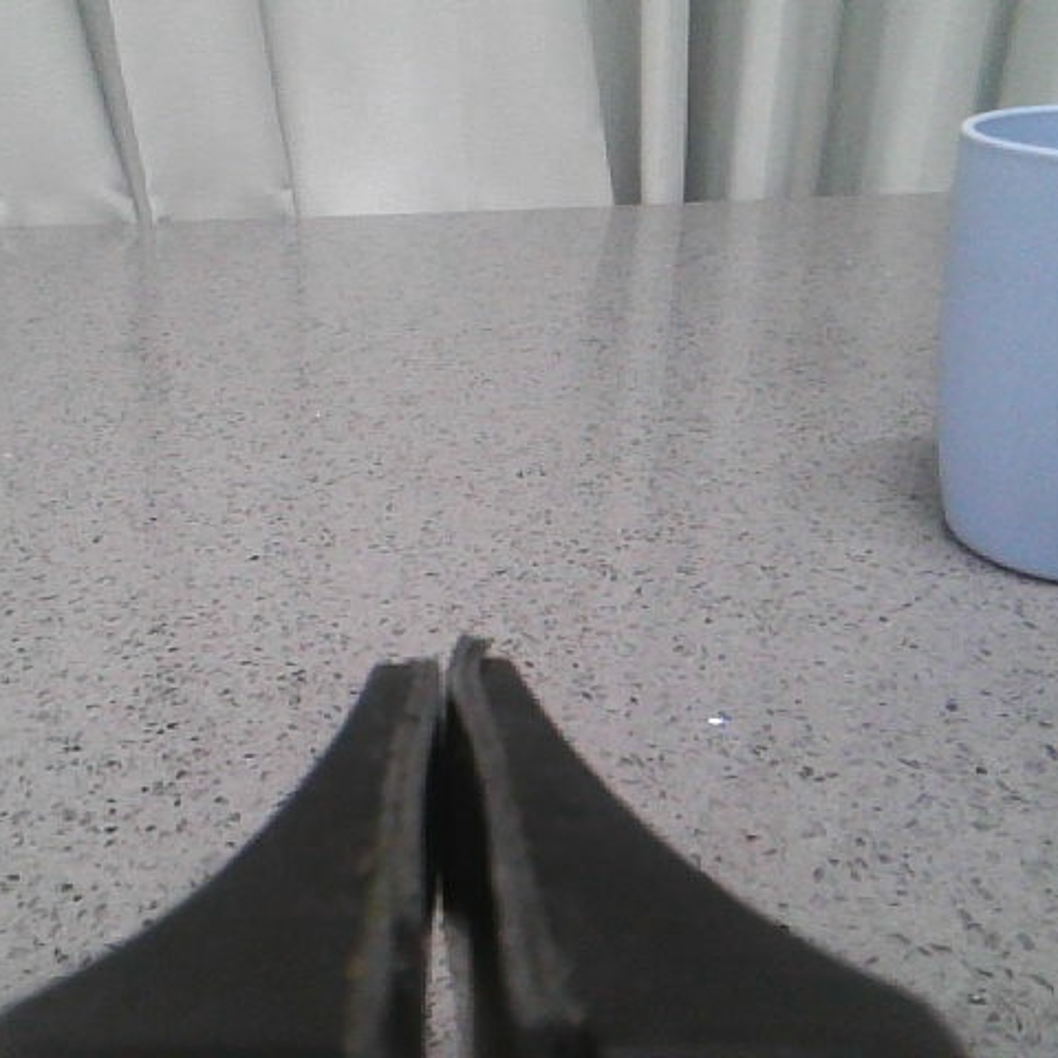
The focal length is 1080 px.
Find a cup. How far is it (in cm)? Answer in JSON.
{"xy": [1043, 292], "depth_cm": 23.5}
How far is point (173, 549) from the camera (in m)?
0.300
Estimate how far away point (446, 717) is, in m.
0.105
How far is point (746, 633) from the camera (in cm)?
25.5
